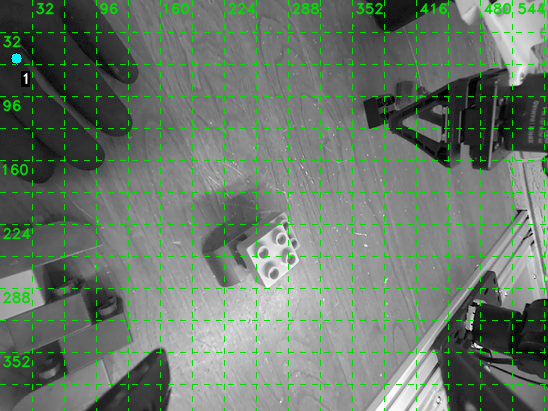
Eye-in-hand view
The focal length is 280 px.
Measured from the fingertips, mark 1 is 20.9 cm away.
